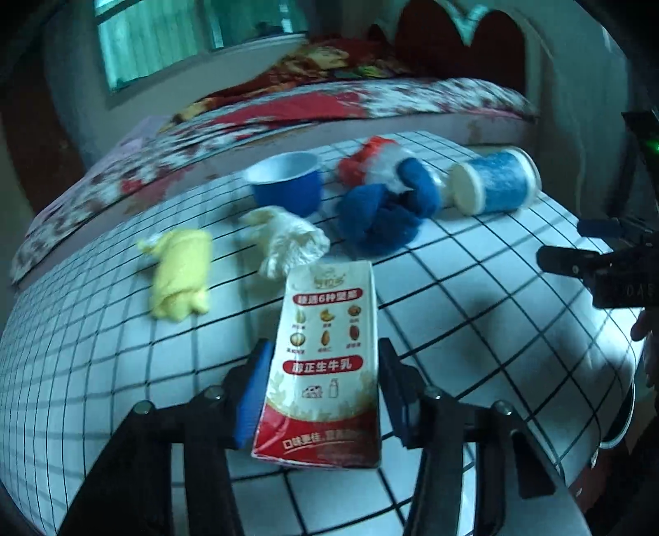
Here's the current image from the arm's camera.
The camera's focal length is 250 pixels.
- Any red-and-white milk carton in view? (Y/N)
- Y
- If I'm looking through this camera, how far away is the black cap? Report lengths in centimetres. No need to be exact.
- This photo doesn't show any black cap.
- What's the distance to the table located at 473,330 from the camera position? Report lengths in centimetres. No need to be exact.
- 14 centimeters
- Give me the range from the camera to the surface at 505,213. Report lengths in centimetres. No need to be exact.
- 21 centimeters
